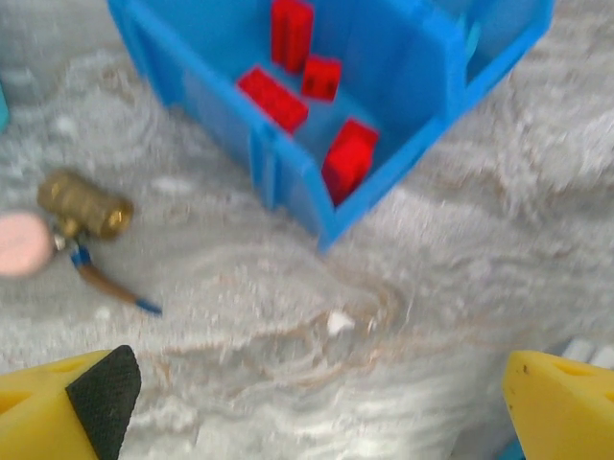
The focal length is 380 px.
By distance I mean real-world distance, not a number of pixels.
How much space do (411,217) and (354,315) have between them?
0.102 m

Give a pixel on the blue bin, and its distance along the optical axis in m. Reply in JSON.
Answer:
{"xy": [221, 105], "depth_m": 0.240}

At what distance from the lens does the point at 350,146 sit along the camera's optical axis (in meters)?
0.273

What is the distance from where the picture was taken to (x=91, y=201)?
272mm

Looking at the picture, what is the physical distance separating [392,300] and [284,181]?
0.136 metres

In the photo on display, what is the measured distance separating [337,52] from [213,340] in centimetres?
26.6

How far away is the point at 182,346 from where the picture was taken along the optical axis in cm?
28.1

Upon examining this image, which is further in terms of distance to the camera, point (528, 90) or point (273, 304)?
point (528, 90)

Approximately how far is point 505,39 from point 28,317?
1.601 ft

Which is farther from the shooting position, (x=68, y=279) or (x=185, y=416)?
(x=68, y=279)

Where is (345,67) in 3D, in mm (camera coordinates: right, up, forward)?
(31, 148, 340)

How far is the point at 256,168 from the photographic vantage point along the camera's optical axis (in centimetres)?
26.1

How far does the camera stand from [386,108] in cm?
33.8

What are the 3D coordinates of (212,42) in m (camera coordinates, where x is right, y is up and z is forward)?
(-0.096, 0.181, 0.360)

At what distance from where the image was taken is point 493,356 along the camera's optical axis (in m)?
0.303

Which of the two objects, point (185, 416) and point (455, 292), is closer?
point (185, 416)

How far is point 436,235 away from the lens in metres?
0.332

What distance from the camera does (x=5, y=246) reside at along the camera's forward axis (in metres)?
0.269
